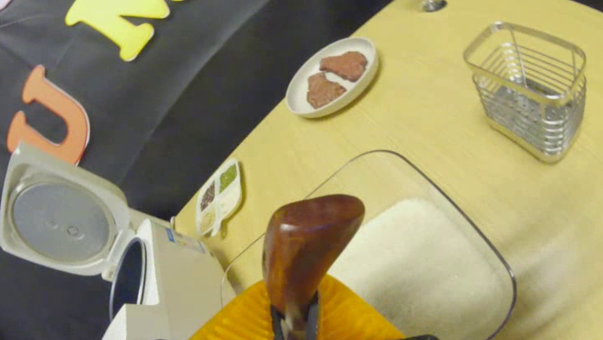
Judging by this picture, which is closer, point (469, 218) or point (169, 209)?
point (469, 218)

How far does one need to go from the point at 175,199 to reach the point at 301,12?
28.00 inches

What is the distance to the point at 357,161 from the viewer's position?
0.357 m

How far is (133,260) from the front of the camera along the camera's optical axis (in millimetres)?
355

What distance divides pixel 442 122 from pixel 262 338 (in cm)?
31.0

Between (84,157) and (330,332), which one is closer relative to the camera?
(330,332)

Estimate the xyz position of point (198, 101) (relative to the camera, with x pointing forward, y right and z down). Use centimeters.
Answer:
(64.6, -26.8, -20.4)

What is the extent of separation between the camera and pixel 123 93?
0.572 m

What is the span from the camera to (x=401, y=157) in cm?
30.8

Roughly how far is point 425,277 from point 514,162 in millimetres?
153

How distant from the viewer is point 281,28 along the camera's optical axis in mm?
592

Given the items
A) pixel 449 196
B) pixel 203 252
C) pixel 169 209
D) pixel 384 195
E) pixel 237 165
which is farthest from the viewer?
pixel 169 209

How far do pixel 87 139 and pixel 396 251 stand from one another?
811 mm

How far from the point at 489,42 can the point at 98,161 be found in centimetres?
96.3

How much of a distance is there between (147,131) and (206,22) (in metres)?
0.366

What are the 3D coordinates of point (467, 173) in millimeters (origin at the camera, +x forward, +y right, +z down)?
(238, 171, 4)

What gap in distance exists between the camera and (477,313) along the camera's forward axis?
0.156 meters

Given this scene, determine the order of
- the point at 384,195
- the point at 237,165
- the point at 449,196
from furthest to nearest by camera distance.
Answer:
the point at 237,165, the point at 384,195, the point at 449,196

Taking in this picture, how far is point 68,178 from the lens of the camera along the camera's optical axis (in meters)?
0.285

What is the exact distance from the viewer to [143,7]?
1.547 feet

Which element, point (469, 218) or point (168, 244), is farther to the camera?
point (168, 244)

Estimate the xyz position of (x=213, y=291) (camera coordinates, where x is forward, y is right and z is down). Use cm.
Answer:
(29.2, -11.0, 17.3)

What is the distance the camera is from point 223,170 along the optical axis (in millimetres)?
605
